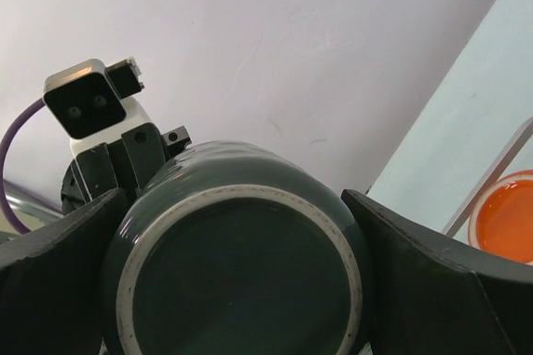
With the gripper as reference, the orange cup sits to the right.
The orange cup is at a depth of 255 mm.
